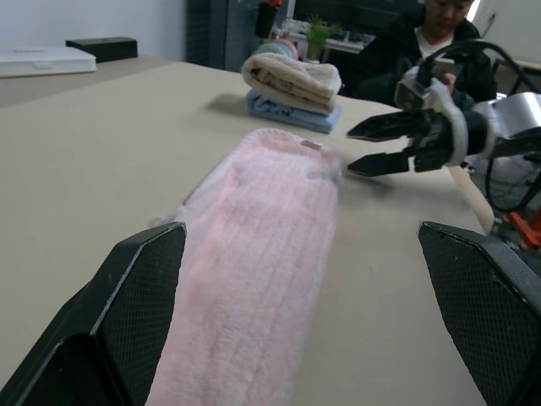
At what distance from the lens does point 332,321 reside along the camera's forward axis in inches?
8.06

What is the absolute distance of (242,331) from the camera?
18.7 cm

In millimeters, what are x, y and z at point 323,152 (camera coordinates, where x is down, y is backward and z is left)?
(-67, -433, -68)

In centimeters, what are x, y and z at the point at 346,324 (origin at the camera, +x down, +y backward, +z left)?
(7.4, -20.5, -4.7)

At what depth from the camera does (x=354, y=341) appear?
0.195m

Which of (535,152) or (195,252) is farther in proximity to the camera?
(535,152)

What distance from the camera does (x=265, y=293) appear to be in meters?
0.214

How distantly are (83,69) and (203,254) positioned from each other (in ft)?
1.893

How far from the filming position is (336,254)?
0.862 feet

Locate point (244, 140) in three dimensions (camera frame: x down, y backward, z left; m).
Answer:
(-0.077, -0.407, 0.031)

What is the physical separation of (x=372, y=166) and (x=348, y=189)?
4.9cm

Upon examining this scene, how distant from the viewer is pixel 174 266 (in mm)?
94

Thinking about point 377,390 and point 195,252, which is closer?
point 377,390

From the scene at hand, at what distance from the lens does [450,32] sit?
3.791ft

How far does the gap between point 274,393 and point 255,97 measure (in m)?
0.466

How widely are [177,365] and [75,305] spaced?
0.122m

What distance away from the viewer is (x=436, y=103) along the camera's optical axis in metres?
0.358

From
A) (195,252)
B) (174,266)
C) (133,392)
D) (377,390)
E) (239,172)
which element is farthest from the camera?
(239,172)

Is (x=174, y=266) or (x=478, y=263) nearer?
(x=478, y=263)

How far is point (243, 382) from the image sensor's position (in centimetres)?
16.2

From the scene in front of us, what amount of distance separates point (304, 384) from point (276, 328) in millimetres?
35

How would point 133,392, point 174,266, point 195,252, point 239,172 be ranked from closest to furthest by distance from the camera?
1. point 133,392
2. point 174,266
3. point 195,252
4. point 239,172

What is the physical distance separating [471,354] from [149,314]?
73 millimetres
